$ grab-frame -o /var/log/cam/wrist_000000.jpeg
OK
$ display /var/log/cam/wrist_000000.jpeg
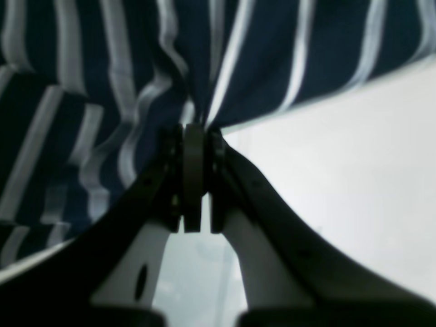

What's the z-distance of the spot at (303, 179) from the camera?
roughly 17.3 cm
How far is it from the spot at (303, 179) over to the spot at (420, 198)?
roughly 8.5 cm
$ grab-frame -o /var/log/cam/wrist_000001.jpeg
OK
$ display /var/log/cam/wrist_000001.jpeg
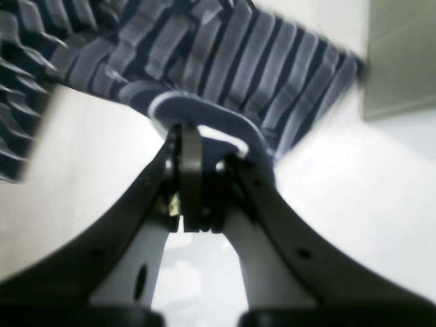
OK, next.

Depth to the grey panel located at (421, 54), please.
roughly 24.7 cm
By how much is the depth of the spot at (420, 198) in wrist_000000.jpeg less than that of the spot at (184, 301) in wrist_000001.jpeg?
11.9 cm
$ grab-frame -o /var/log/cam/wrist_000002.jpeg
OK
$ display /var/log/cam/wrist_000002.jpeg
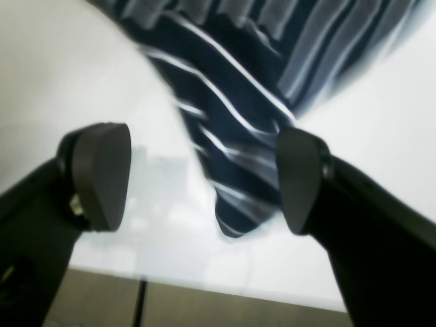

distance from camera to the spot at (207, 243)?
roughly 25.1 cm
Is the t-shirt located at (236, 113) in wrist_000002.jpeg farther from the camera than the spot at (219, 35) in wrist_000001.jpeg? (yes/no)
no
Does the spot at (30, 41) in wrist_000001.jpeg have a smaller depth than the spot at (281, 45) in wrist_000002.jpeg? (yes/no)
no
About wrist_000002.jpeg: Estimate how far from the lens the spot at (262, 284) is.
roughly 27.8 cm
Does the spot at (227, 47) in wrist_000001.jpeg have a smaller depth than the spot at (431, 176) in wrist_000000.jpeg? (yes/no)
no
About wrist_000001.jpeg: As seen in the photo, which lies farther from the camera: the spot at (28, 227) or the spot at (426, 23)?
the spot at (28, 227)
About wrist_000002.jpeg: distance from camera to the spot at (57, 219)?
roughly 6.9 cm
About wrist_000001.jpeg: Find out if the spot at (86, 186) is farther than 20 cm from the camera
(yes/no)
yes
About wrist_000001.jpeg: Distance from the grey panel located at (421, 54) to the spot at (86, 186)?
roughly 38.0 cm
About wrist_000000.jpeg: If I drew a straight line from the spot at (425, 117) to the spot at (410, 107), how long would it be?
roughly 1.3 cm
